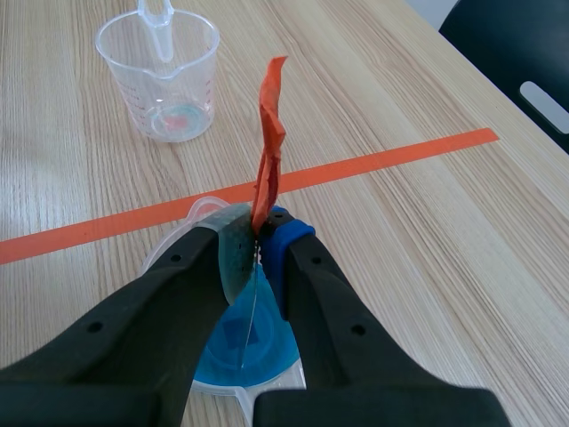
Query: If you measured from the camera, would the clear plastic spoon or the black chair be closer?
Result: Looks like the clear plastic spoon.
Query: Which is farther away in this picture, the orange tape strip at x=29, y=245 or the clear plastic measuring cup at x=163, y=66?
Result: the clear plastic measuring cup
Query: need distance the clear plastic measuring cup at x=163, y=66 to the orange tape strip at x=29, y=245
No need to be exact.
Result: About 19 cm.
